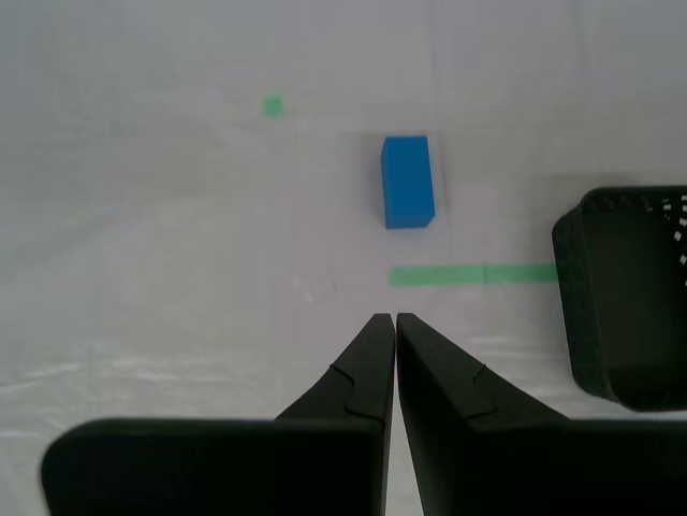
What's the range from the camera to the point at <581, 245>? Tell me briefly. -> Looks like 37 cm.
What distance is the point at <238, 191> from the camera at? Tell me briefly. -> 41 cm, roughly.
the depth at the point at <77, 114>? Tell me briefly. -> 42 cm from the camera.
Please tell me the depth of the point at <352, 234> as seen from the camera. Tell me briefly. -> Estimated at 40 cm.
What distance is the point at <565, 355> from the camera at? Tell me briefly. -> Depth: 39 cm.
